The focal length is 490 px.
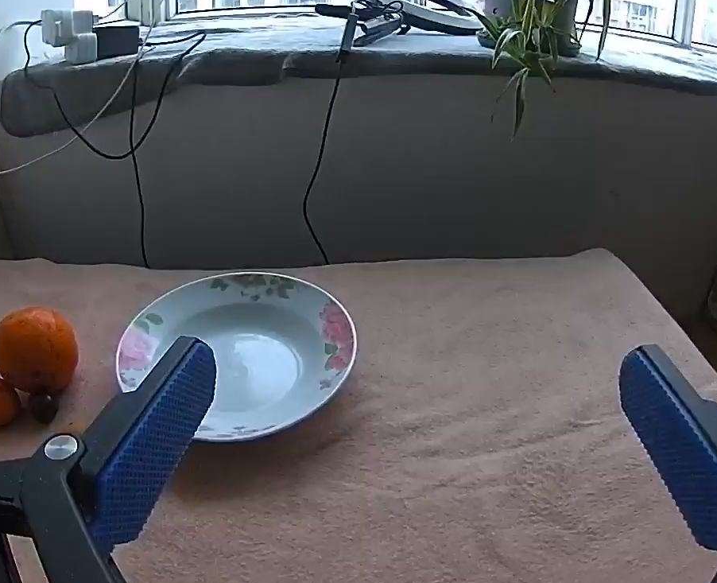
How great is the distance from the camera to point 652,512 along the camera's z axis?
0.24 m

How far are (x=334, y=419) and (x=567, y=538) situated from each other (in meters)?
0.17

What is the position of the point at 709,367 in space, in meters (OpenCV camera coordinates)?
(0.289, 0.078, 0.333)

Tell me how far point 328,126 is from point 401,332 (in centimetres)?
27.2

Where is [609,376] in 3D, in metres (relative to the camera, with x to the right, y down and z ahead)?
(0.193, 0.074, 0.347)

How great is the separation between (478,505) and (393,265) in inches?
10.87

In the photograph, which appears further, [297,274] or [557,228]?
[557,228]

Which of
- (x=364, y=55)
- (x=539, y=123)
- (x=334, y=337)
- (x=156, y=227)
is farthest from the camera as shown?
(x=156, y=227)

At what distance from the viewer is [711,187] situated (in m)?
0.62

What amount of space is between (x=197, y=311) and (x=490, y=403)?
243 millimetres

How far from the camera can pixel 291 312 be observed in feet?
1.31

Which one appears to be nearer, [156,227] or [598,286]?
[598,286]

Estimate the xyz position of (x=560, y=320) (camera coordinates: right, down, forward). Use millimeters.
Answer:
(176, 29, 409)

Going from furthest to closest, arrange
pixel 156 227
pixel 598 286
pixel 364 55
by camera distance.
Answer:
pixel 156 227 > pixel 364 55 > pixel 598 286

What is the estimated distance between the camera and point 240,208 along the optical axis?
0.59 m

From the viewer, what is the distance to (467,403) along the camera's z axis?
0.34m

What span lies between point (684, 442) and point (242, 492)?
258 mm

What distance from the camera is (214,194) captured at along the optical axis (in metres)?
0.58

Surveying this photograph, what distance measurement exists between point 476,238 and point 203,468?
0.47 metres

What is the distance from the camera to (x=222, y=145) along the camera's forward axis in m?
0.55

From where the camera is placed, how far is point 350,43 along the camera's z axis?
0.49 m

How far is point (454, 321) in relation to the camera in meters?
0.42
